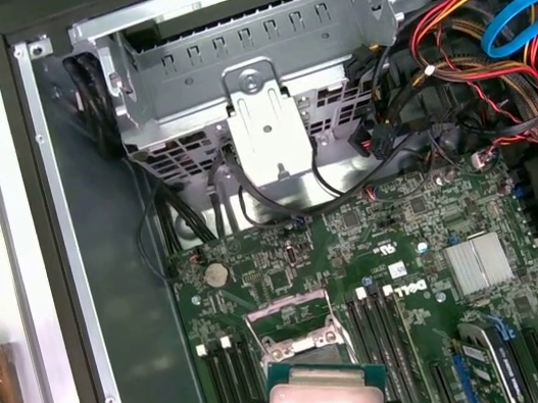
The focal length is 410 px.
1. To reach the silver heatsink from the image centre, should the gripper move away from or towards the image's right edge?
towards
2. Would swinging the camera left bring the silver heatsink closer to the middle of the image?
no
